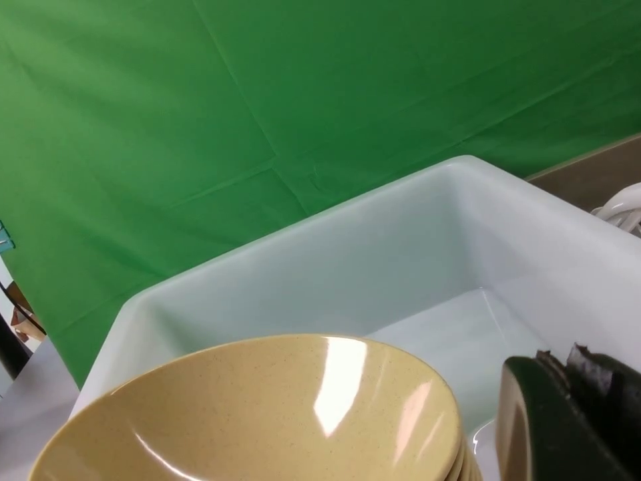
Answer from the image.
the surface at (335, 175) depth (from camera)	68 cm
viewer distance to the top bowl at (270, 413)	40 cm
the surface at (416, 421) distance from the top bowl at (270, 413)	11 cm
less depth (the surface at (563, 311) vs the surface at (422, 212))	the surface at (563, 311)
